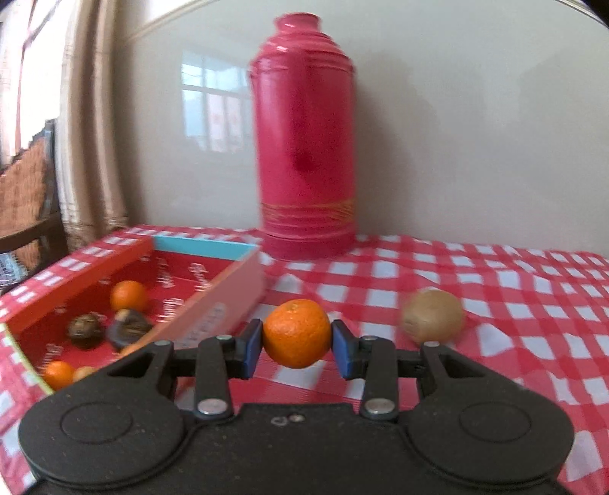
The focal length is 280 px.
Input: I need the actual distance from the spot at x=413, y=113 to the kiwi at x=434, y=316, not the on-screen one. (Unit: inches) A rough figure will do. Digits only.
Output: 14
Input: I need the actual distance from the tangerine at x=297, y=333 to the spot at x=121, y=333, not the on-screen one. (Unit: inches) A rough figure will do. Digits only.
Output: 7
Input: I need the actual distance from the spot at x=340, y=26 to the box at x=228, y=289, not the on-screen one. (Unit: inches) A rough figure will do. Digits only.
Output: 19
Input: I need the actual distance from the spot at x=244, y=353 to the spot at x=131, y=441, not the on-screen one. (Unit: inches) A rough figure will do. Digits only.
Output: 2
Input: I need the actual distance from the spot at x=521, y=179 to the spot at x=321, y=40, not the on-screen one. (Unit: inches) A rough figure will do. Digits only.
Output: 15
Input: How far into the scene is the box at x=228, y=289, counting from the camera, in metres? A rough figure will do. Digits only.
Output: 0.24
